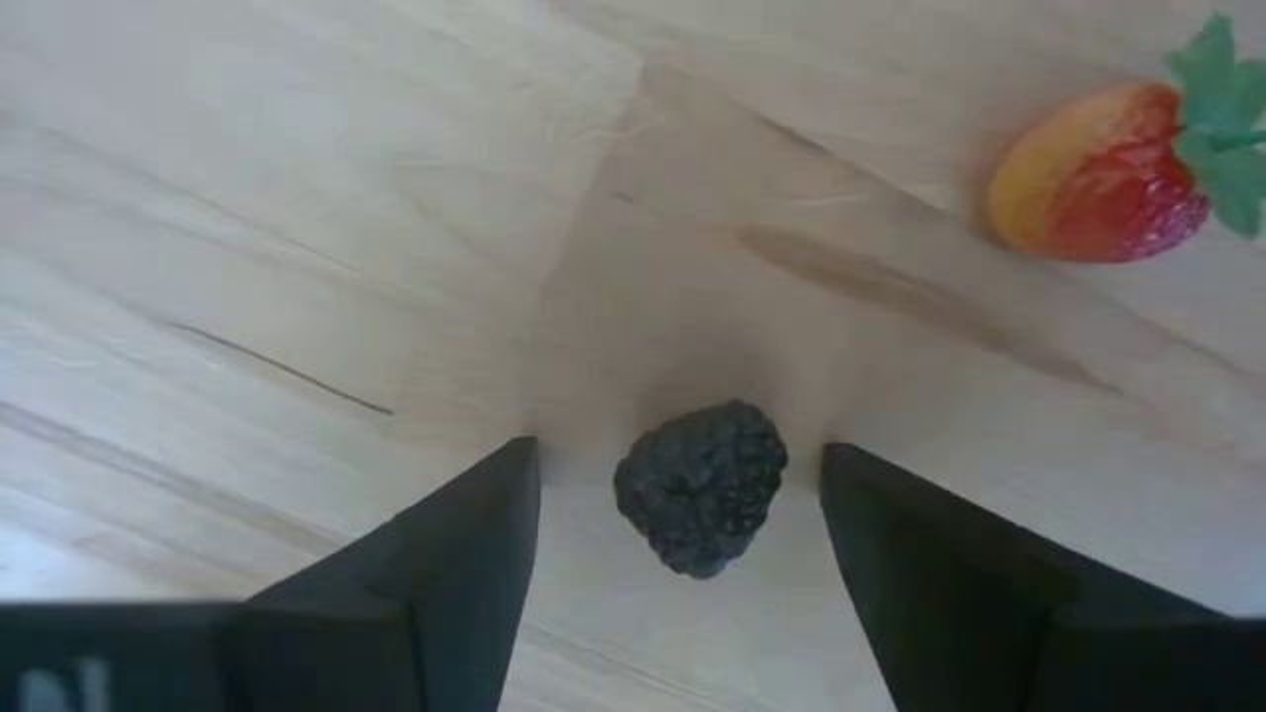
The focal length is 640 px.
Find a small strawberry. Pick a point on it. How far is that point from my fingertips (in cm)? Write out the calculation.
Where the fingertips would meet: pixel (692, 461), depth ≈ 10.9 cm
Small strawberry: pixel (1140, 159), depth ≈ 7.7 cm
Forward = object depth − fingertip depth = 7.7 − 10.9 = -3.2 cm
Right of the fingertips ≈ 5.1 cm
Down from the fingertips ≈ -4.2 cm
Total distance = √(forward² + right² + down²) = √((-3.2)² + 5.1² + (-4.2)²) = 7.3 cm
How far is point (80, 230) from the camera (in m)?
0.10
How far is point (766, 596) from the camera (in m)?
0.11
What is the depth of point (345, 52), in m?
0.09
